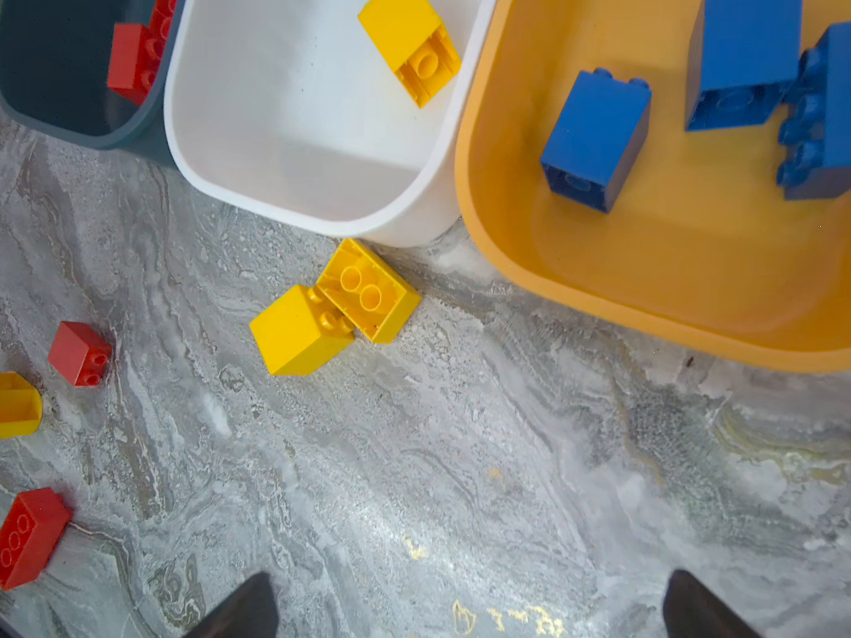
Query: In a Ken Burns effect going from the red lego near (39, 515) to the blue brick near (600, 131), does the view drift left or right?
(a) left
(b) right
Result: b
Query: If a tracker's offset is estimated x minus true x (rightward positive), and it put the estimate on the red lego near (39, 515) when the truth was the blue brick near (600, 131), is the offset positive or negative?
(a) negative
(b) positive
Result: a
Query: Dragging both straight at the camera, does the red lego near (39, 515) reach it after the blue brick near (600, 131)?
(a) no
(b) yes
Result: b
